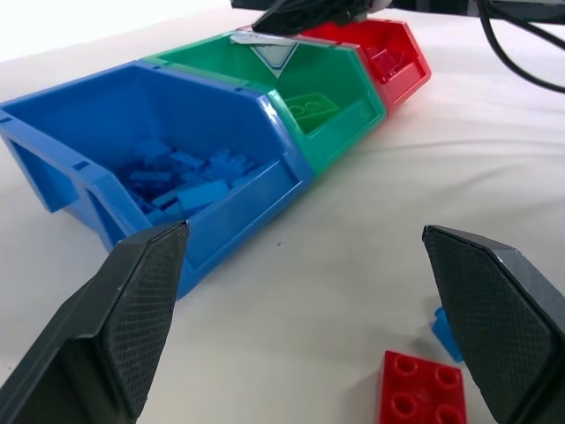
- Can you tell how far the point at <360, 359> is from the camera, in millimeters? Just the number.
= 165
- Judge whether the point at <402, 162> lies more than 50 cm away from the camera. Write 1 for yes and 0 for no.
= 0
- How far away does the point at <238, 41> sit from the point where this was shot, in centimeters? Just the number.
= 33.5
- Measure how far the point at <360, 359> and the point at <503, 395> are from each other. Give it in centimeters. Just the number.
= 10.3
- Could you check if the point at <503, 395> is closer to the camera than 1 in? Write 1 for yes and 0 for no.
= 0
